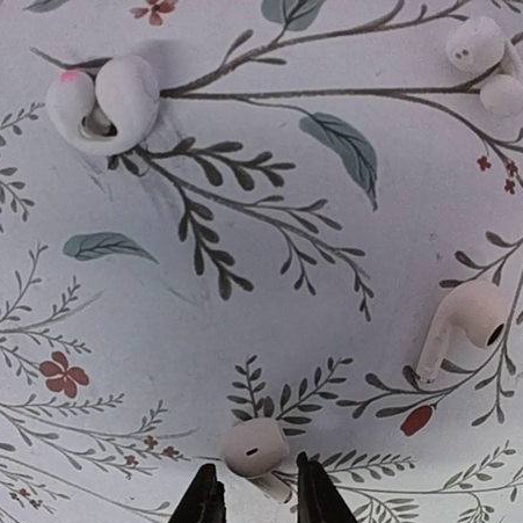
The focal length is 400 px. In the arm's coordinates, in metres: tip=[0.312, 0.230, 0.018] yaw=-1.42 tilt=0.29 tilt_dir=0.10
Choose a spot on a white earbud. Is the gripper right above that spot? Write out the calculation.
White earbud: pixel (478, 45)
Spot straight below the gripper: (259, 469)
Offset right in the picture ≈ 0.055 m
Offset up in the picture ≈ 0.108 m
Picture right, in the arm's axes = (cos(yaw), sin(yaw)) = (cos(-1.42), sin(-1.42)) = (0.150, -0.989)
Picture up, in the arm's axes = (-sin(yaw), cos(yaw)) = (0.989, 0.150)
Move = offset right × picture right + offset up × picture up = 0.055 × (0.150, -0.989) + 0.108 × (0.989, 0.150) = (0.115, -0.038) m
Target = tip + move = (0.312, 0.230) + (0.115, -0.038) = (0.427, 0.192) m
Length of the move = √(0.115² + (-0.038)²) = 0.121 m
Lined up (within 0.02 m)? 0.121 ≥ 0.02, so no
